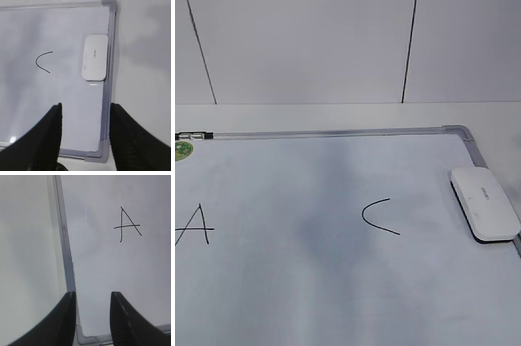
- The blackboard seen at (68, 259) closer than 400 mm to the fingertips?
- Yes.
